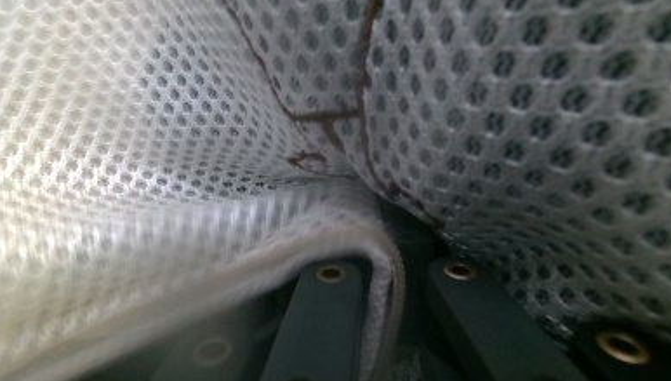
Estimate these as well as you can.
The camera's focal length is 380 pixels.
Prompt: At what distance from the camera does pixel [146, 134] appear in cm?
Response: Approx. 10.9 cm.

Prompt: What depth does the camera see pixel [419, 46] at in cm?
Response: Approx. 6.1 cm.

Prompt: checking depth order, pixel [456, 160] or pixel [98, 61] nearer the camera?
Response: Pixel [456, 160].

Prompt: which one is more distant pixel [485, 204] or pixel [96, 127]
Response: Pixel [96, 127].

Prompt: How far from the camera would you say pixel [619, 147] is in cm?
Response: Approx. 4.8 cm.

